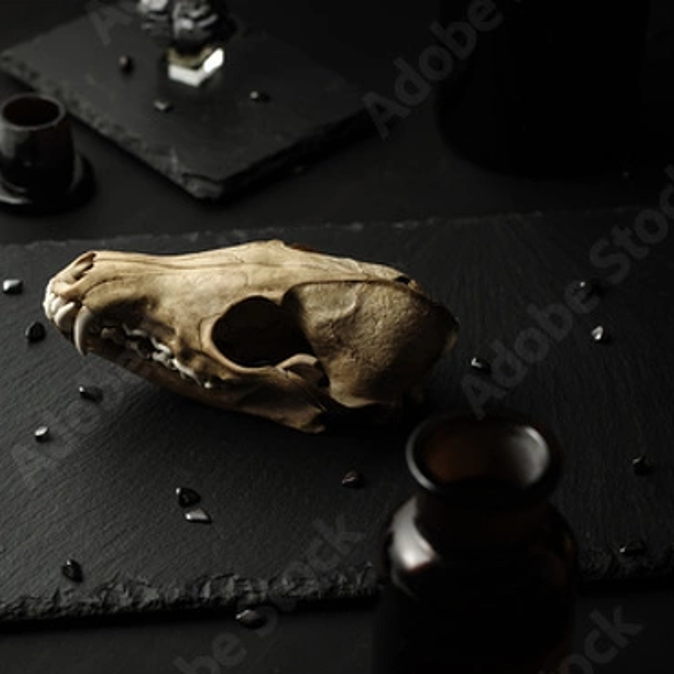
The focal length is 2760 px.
Prompt: Estimate the distance between the camera and the fox skull. In centimeters, please. A rough figure will do. Reply in plain English.
Response: The estimated depth of the fox skull from the camera is 97 cm.

Prompt: Estimate the distance between the camera and the surface at <638, 376>. In centimeters, please. A rough figure will do. Reply in plain English.
Response: The estimated depth of the surface at <638, 376> from the camera is 99 cm.

Prompt: Estimate the distance between the camera and the surface at <571, 370>. In centimeters, please. A rough figure will do. Reply in plain English.
Response: The estimated depth of the surface at <571, 370> from the camera is 100 cm.

Prompt: Estimate the distance between the camera and the surface at <350, 312>. In centimeters, please. A rough figure will do. Reply in plain English.
Response: The estimated depth of the surface at <350, 312> from the camera is 94 cm.

Prompt: Estimate the distance between the camera and the surface at <332, 496>. In centimeters, please. A rough figure will do. Reply in plain English.
Response: The estimated depth of the surface at <332, 496> from the camera is 94 cm.

